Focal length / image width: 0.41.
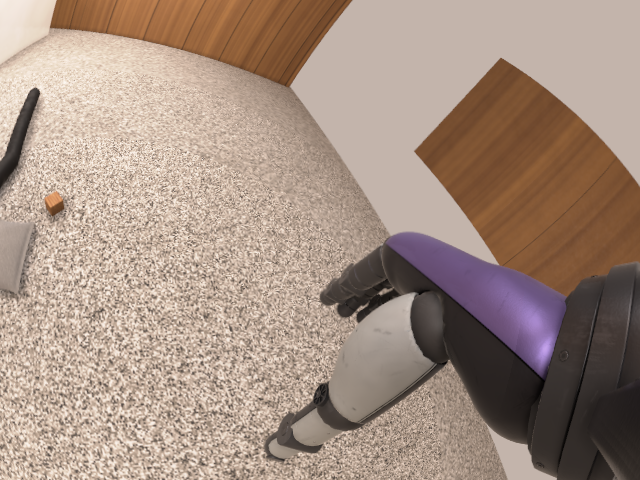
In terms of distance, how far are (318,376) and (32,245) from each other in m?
0.917

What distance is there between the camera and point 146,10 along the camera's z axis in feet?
4.177

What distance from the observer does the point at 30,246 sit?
39.0 centimetres

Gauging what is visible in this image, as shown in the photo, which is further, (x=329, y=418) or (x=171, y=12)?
(x=171, y=12)

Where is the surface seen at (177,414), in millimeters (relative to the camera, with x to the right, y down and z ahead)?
(-318, 390, 436)

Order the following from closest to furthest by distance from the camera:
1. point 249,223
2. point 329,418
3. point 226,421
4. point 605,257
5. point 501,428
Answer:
point 501,428, point 329,418, point 226,421, point 249,223, point 605,257

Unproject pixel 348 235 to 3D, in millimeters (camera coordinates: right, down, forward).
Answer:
(142, -22, 1306)

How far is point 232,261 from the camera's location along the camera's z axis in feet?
2.648

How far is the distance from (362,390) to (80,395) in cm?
61.7

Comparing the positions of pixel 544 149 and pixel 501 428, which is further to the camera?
pixel 544 149

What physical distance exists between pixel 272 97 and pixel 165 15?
133.5 cm

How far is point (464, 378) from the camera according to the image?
85mm

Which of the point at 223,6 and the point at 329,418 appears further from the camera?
the point at 223,6

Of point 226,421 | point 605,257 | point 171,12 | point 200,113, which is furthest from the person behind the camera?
point 605,257

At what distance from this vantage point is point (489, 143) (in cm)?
351.4

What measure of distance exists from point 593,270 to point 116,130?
4.927 m

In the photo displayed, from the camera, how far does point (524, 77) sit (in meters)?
2.871

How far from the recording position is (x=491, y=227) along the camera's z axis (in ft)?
11.525

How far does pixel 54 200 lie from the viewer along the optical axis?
0.469 meters

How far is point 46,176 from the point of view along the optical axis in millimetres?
505

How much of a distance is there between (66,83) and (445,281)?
68.39 inches

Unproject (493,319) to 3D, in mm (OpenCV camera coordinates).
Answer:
(64, 29, 79)

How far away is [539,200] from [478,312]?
429.8cm
